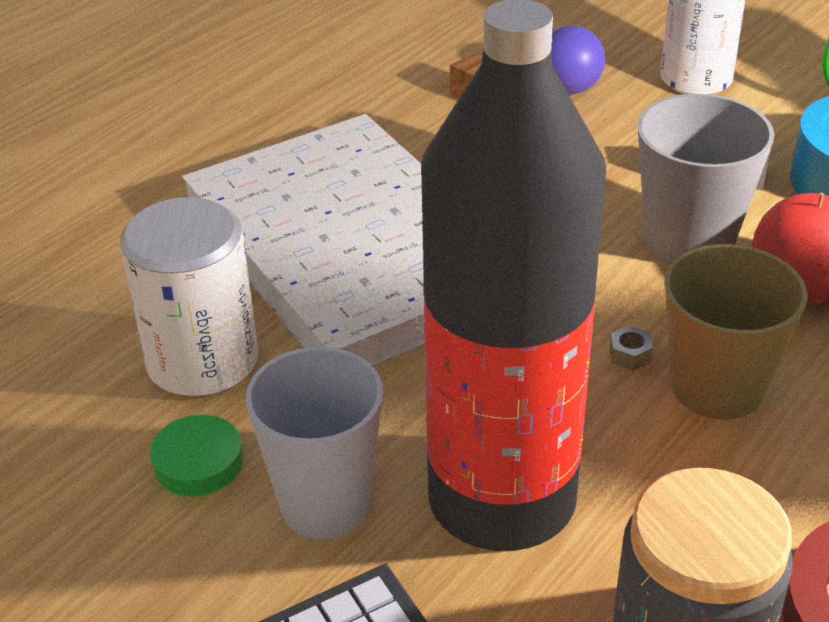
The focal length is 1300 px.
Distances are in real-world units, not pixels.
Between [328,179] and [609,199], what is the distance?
214 mm

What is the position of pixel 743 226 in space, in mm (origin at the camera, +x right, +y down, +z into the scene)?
(243, -63, 961)

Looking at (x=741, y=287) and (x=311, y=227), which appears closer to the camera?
(x=741, y=287)

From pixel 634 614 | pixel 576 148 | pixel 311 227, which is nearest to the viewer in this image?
pixel 576 148

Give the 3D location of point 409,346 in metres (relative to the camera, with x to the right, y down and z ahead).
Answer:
(-0.004, 0.023, 0.866)

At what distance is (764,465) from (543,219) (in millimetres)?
281

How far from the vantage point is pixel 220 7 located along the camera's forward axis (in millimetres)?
1240

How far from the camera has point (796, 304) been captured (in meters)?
0.782

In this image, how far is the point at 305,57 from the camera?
1.164 m

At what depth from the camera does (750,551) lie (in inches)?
24.07

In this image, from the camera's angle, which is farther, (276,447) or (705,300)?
(705,300)

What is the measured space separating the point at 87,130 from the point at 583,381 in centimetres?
56.8

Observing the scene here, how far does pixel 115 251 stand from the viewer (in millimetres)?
955

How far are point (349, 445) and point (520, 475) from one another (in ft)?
0.306

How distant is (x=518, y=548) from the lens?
0.735 meters

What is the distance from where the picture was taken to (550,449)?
2.264 feet

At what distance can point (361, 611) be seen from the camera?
0.686m
